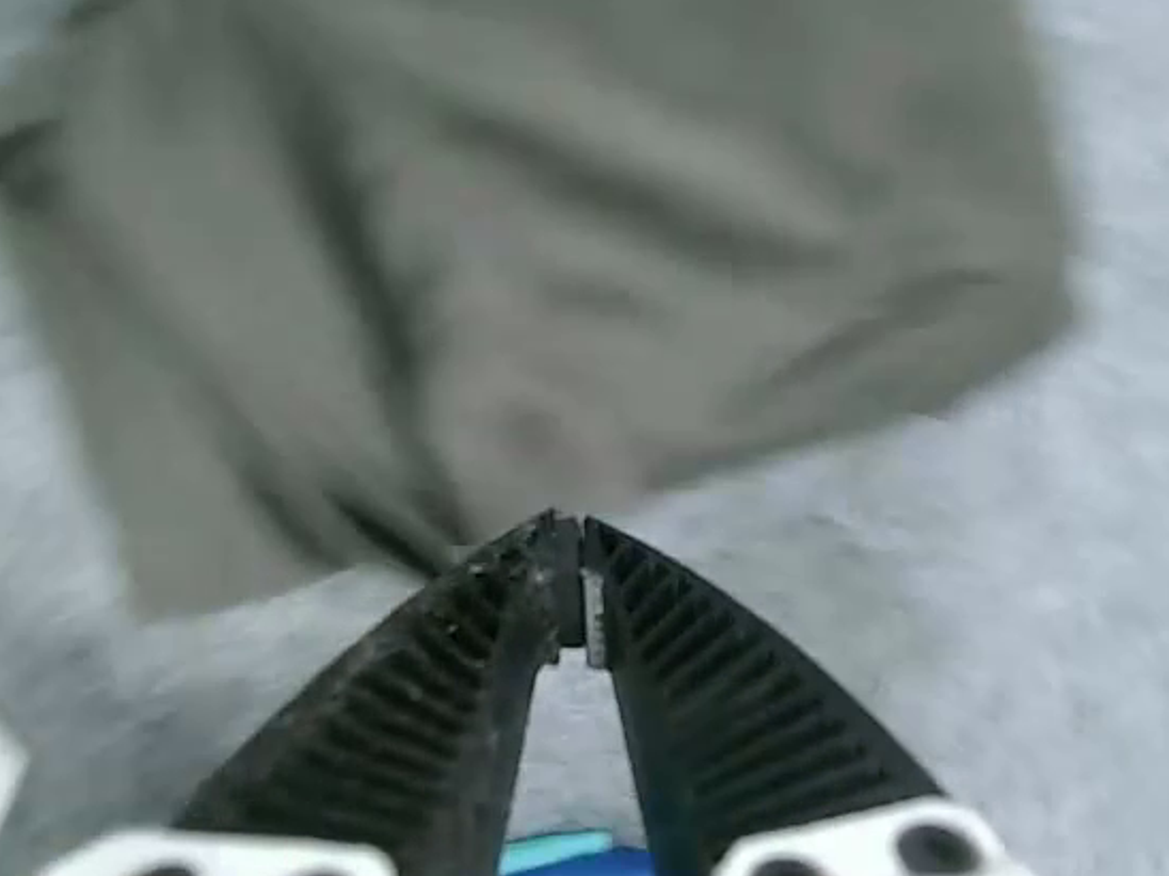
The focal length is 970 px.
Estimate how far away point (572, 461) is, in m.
0.217
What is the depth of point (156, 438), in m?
0.192
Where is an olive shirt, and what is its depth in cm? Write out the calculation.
Location: (559, 235)
Endpoints: (25, 292), (1037, 76)
Apparent span = √((1037 − 25)² + (292 − 76)²) = 1035 px
Actual span ≈ 21.2 cm
Distance from the camera = focal length × actual span ÷ apparent span = 970 × 21.2 ÷ 1035 = 19.9 cm
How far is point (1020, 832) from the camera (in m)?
0.305
